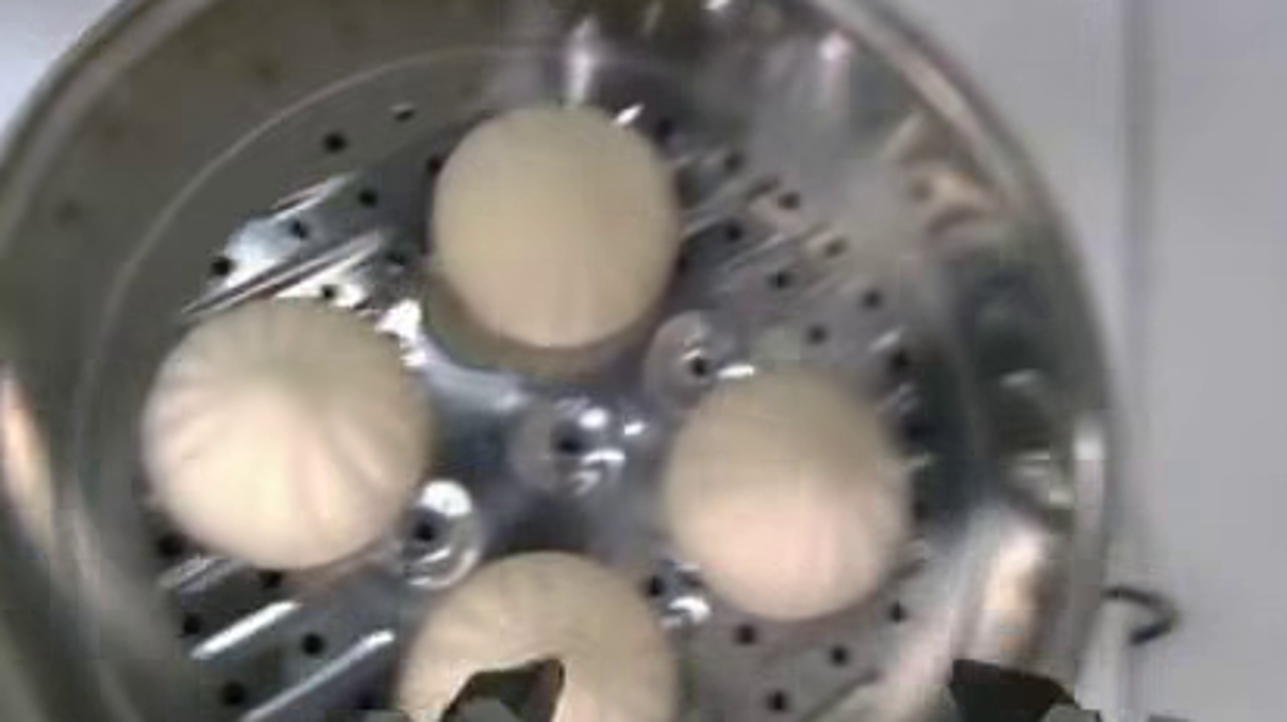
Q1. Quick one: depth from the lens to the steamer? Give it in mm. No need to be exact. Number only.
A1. 262

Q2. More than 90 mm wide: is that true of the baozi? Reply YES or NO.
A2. NO.

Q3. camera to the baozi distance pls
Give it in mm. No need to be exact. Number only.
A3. 300

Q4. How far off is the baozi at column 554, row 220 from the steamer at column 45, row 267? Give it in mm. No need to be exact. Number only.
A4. 133

